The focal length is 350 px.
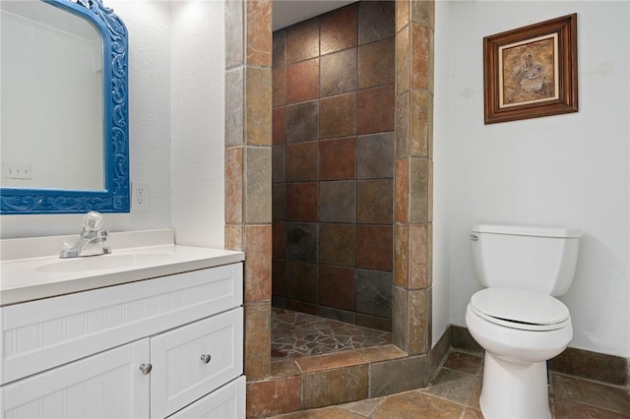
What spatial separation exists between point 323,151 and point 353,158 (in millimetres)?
267

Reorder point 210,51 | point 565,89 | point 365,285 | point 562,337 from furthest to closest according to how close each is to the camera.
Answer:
point 365,285, point 565,89, point 210,51, point 562,337

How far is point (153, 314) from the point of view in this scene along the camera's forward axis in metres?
1.10

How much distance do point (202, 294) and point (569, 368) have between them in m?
1.98

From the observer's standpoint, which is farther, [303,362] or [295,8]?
[295,8]

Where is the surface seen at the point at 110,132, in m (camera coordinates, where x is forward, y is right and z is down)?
(1.53, -0.90, -0.34)

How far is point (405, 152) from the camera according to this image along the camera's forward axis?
1759 millimetres

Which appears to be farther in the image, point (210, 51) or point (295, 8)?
point (295, 8)

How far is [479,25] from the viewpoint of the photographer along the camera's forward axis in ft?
7.07

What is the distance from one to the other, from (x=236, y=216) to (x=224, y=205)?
0.09m

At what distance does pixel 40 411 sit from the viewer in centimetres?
86

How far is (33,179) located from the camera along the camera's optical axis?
1318mm

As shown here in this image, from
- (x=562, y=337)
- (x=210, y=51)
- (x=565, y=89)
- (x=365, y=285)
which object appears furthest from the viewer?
(x=365, y=285)

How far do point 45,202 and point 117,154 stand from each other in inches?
13.4

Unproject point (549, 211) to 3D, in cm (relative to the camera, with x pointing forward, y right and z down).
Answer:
(193, 131, 1)

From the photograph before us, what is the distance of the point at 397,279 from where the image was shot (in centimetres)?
184

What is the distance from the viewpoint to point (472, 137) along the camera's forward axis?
2189 millimetres

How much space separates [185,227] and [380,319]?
147cm

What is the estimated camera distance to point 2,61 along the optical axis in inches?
48.6

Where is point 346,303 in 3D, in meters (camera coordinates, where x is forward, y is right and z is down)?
(2.58, 0.23, 0.70)

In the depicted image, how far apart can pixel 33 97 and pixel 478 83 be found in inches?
89.7

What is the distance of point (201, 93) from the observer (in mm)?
1624

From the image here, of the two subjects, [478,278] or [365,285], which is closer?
[478,278]
